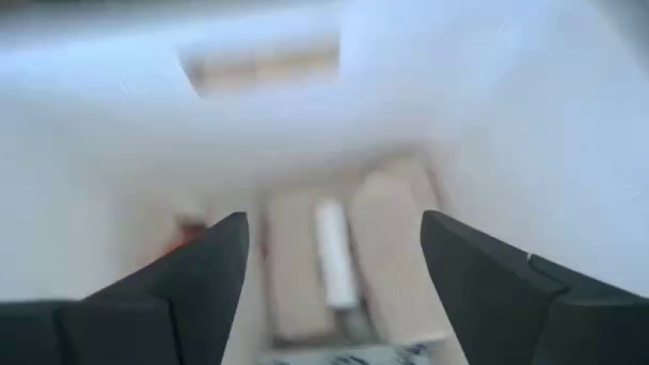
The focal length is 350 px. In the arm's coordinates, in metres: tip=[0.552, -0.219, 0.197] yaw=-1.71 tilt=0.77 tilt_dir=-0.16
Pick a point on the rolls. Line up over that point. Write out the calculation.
Rolls: pixel (334, 253)
Spot straight below the gripper: (316, 283)
Offset right in the image: about 0.013 m
Offset up in the image: about 0.021 m
Image right, in the arm's axes = (cos(yaw), sin(yaw)) = (cos(-1.71), sin(-1.71)) = (-0.139, -0.990)
Image up, in the arm's axes = (-sin(yaw), cos(yaw)) = (0.990, -0.139)
Move = offset right * image right + offset up * image up = 0.013 * (-0.139, -0.990) + 0.021 * (0.990, -0.139) = (0.019, -0.016) m
Goal = tip + move = (0.552, -0.219) + (0.019, -0.016) = (0.571, -0.235) m
Length of the move = sqrt(0.019^2 + (-0.016)^2) = 0.025 m
Lined up before moving (within 0.02 m)? 0.025 >= 0.02, so no
